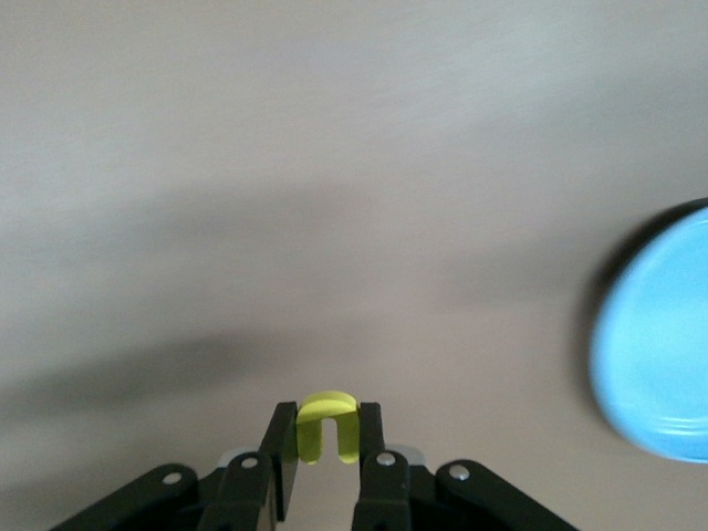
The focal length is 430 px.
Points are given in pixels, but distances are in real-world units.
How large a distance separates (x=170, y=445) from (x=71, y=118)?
9.05 inches

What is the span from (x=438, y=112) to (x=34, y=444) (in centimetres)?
36.4

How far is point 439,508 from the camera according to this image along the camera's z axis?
10.4 cm

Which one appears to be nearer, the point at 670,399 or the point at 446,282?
the point at 446,282

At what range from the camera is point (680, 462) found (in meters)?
0.338

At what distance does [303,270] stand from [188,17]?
0.163 meters

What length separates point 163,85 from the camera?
25.1 centimetres

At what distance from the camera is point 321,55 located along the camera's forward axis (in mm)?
251

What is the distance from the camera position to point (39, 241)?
0.270 m

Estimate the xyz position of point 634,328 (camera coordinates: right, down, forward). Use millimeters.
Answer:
(194, 42, 296)

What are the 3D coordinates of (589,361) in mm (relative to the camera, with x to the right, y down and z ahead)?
(169, 68, 310)

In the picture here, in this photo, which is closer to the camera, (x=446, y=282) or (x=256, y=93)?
(x=256, y=93)

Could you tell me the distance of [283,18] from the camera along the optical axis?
0.803ft

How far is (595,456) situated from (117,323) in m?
0.368

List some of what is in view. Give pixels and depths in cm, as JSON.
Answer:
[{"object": "yellow letter", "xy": [330, 406], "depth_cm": 14.7}]

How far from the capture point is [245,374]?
300 mm

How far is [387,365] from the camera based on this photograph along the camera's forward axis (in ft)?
0.996

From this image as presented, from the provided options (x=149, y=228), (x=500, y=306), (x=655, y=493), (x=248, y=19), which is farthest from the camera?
(x=655, y=493)
